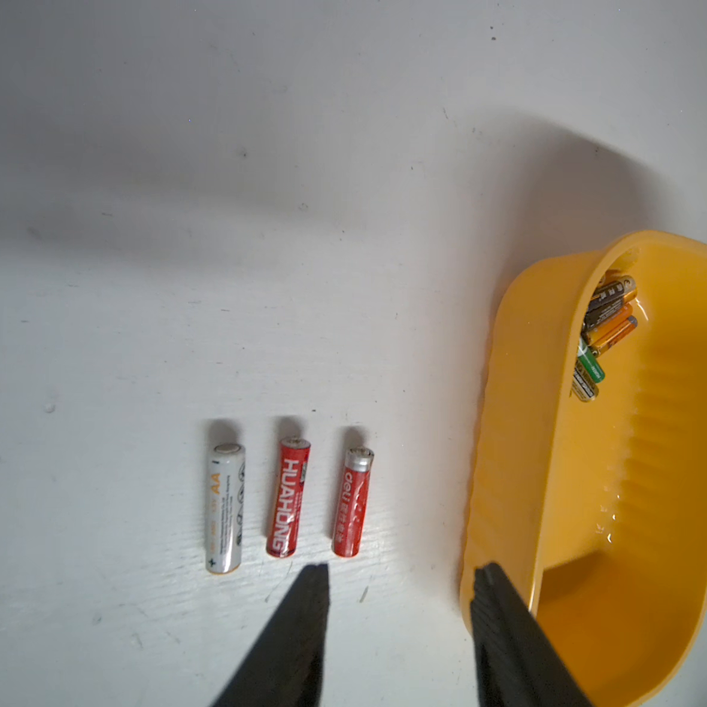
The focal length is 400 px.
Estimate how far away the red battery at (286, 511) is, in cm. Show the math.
Physical size ~ 4.9 cm
Edges: (280, 557), (296, 437)
Size in pixels = sqrt((296 - 280)**2 + (557 - 437)**2) = 121 px
Depth = focal length * physical size / size in pixels = 400 * 4.9 / 121 = 16.2 cm
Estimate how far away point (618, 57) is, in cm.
24.2
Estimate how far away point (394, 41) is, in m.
0.179
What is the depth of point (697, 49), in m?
0.274
